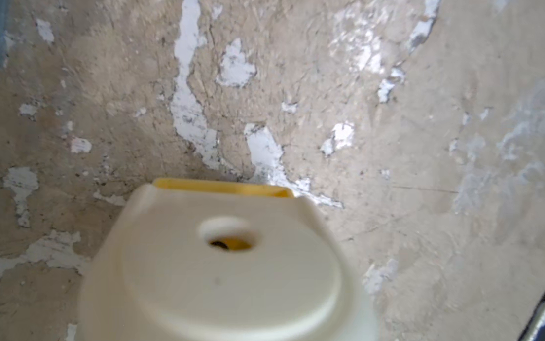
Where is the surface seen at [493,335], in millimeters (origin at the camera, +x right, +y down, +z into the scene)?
(94, 68, 164)

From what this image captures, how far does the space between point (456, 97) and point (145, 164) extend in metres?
0.120

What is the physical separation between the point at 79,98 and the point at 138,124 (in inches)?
0.92

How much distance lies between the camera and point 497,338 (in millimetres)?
164

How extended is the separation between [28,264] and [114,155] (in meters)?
0.057

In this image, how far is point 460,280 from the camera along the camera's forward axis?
155 millimetres

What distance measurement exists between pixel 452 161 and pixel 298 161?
0.197 ft

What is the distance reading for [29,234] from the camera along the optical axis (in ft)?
0.387

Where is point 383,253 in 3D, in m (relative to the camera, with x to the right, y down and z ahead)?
(0.044, 0.032, 0.146)

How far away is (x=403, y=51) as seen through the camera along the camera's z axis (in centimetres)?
13.1

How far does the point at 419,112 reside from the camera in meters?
0.137

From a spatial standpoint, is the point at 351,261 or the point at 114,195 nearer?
the point at 114,195

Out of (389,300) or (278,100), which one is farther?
(389,300)

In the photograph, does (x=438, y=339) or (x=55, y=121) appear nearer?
(x=55, y=121)

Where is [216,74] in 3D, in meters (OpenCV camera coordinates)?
(-0.021, -0.033, 0.120)

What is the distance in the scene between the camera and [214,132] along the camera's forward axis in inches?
4.88

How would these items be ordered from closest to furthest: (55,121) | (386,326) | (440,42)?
(55,121) < (440,42) < (386,326)

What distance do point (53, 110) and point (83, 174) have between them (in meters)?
0.025

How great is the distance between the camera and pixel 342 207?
13.9 cm

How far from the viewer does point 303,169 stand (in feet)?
0.437

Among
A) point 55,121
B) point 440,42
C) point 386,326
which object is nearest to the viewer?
point 55,121

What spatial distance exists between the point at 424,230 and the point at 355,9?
0.086 m

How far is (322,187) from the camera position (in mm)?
136
